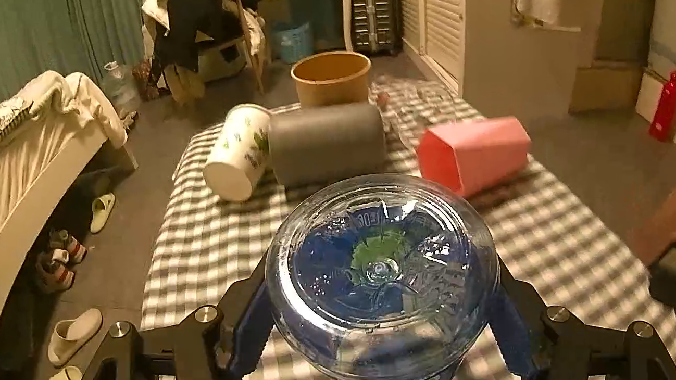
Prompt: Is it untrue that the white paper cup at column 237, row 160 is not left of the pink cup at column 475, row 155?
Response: Yes

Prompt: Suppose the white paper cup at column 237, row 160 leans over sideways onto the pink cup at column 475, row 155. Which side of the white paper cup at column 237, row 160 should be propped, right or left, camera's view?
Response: Right

